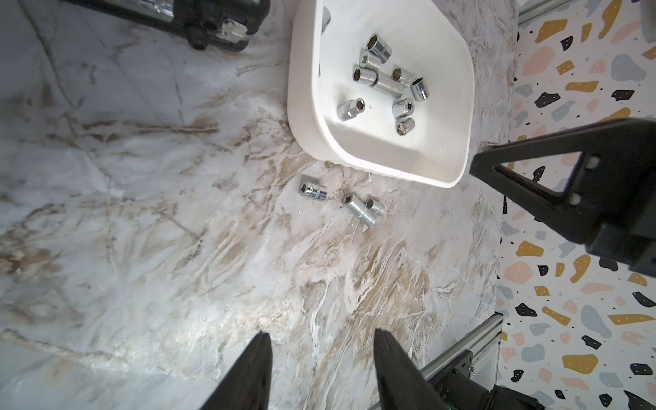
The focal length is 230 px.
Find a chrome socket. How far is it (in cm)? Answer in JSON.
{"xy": [352, 107], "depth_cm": 23.0}
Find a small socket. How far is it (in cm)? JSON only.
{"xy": [311, 190], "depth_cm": 22.3}
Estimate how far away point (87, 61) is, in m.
0.139
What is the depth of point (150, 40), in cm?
15.5
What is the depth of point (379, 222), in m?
0.303
